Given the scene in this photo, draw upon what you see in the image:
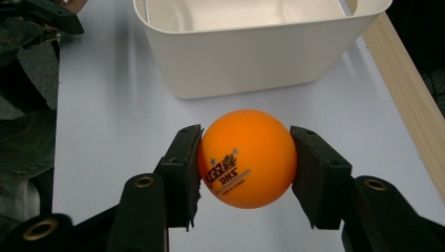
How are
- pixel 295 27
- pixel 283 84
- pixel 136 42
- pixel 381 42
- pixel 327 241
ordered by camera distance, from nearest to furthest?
pixel 295 27
pixel 327 241
pixel 283 84
pixel 136 42
pixel 381 42

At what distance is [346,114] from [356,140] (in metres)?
0.041

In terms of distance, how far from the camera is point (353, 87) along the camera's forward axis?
373 millimetres

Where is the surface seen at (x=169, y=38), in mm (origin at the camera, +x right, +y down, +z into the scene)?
(-47, -77, 201)

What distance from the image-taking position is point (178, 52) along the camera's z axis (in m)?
0.222

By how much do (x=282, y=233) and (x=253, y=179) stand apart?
0.248m

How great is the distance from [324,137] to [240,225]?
17.6 cm

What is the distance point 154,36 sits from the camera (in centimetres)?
20.3

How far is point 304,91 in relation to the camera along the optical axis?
0.362 metres

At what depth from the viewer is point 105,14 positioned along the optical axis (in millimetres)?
379

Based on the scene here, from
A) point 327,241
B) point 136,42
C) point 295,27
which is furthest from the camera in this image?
point 136,42

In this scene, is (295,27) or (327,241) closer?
(295,27)

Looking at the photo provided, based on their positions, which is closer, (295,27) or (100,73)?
(295,27)

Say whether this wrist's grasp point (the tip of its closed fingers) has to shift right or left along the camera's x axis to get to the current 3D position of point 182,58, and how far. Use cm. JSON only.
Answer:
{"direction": "left", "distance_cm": 5.0}

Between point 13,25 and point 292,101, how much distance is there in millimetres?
379

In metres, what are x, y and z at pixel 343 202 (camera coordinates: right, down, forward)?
(0.038, 0.024, 0.071)

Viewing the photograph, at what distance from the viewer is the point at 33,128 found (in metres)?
0.462

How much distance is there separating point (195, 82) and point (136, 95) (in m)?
0.106

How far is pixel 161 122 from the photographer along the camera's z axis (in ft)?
1.062

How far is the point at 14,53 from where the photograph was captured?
311 mm

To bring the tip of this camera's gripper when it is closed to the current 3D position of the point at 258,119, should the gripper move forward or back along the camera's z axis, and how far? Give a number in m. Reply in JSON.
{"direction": "back", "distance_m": 0.026}

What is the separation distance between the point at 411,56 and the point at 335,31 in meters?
1.317

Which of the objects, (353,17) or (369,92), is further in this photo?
(369,92)

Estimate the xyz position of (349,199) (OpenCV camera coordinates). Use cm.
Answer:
(3.8, 2.2, 6.8)

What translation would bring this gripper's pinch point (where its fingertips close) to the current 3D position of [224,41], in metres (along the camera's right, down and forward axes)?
(-0.006, -0.087, 0.104)

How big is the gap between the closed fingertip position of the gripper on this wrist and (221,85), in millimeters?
201

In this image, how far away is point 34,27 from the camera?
290 millimetres
